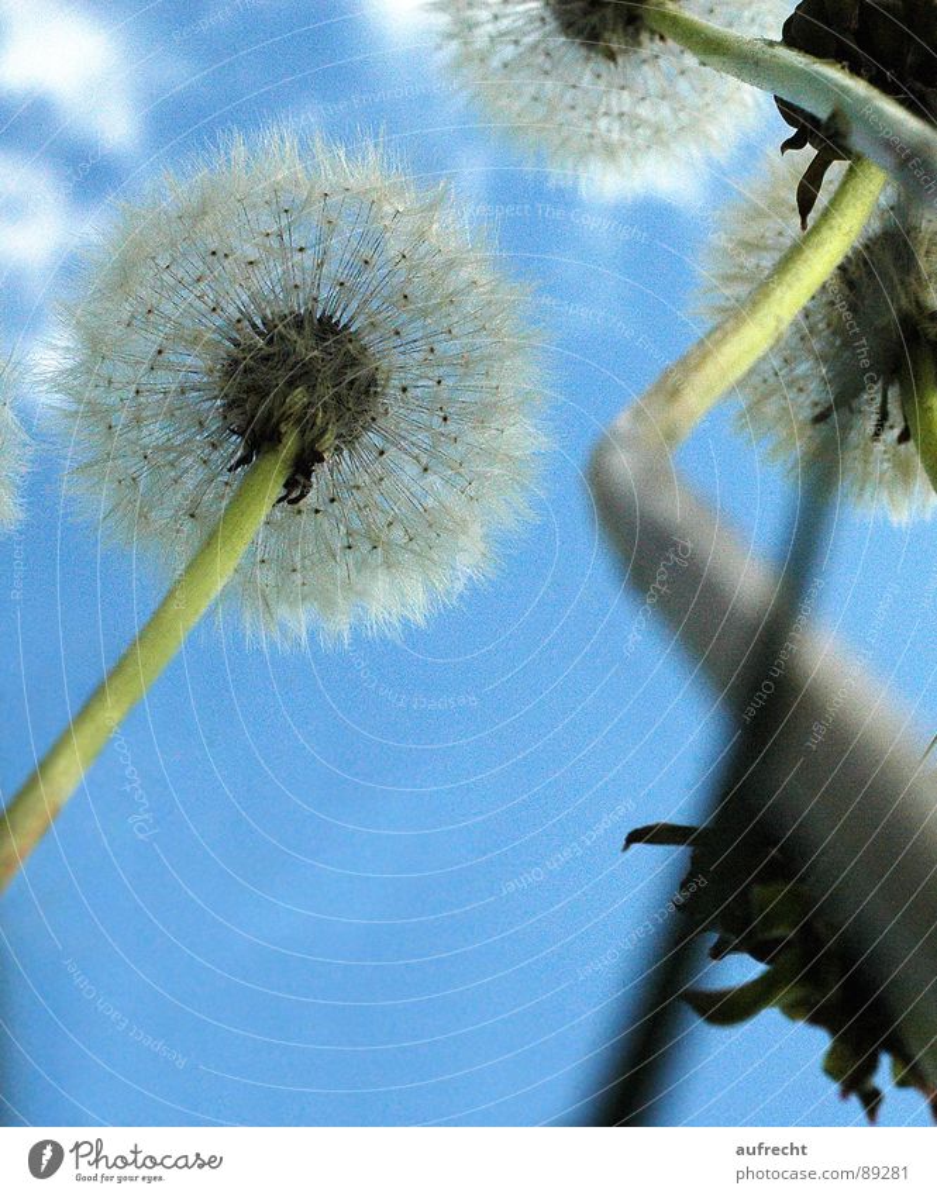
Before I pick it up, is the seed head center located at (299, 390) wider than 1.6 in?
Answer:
no
